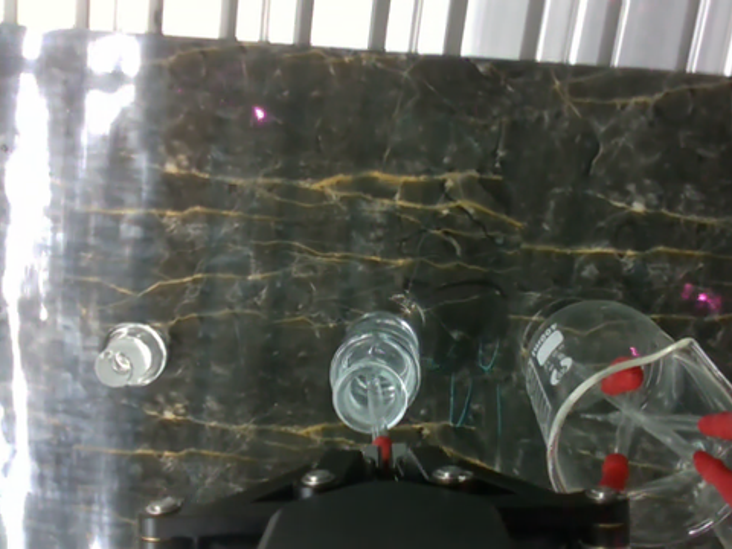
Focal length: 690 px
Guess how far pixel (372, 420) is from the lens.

~32.8 centimetres

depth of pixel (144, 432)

~42.3 centimetres

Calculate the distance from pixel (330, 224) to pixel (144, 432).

~17.1 centimetres

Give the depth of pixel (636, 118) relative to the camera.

~35.5 centimetres

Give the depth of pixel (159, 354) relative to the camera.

~40.7 centimetres

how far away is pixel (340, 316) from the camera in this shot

~39.5 centimetres

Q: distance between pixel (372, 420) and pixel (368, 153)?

~14.3 centimetres

